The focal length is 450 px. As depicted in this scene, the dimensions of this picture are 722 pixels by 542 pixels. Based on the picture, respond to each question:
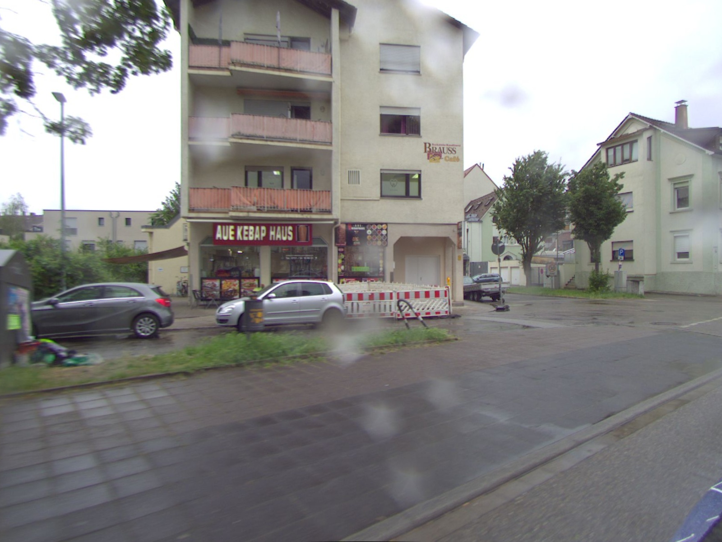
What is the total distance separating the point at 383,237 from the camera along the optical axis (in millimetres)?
20189

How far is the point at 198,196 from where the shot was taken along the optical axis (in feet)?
59.1

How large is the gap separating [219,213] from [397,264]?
8.66 m

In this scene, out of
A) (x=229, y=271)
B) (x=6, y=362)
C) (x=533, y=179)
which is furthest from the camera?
(x=533, y=179)

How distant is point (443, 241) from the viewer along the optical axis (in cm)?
2227

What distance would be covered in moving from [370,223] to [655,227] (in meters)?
23.1

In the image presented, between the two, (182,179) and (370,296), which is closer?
(370,296)

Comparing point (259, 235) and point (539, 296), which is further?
point (539, 296)

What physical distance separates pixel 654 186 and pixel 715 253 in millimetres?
5856

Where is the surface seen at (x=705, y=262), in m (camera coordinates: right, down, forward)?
(22.34, -0.54, 28.90)

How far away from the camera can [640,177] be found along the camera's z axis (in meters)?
31.5

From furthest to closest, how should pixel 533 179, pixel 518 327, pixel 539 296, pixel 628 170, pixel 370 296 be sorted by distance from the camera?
pixel 533 179, pixel 628 170, pixel 539 296, pixel 370 296, pixel 518 327

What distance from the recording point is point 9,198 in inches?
3008

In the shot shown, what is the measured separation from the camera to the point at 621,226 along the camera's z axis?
108 feet

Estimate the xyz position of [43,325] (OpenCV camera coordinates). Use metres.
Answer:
(-7.62, 1.25, 10.83)

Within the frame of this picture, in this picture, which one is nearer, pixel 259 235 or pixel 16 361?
pixel 16 361

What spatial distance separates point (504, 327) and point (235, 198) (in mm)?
11240

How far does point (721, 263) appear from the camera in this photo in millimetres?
28294

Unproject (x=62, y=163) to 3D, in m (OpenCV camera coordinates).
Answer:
(-9.71, -3.38, 14.66)

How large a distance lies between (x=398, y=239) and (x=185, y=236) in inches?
387

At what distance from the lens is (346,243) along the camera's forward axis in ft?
65.8

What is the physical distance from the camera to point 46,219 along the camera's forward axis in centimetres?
5938

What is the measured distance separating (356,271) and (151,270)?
12826 mm
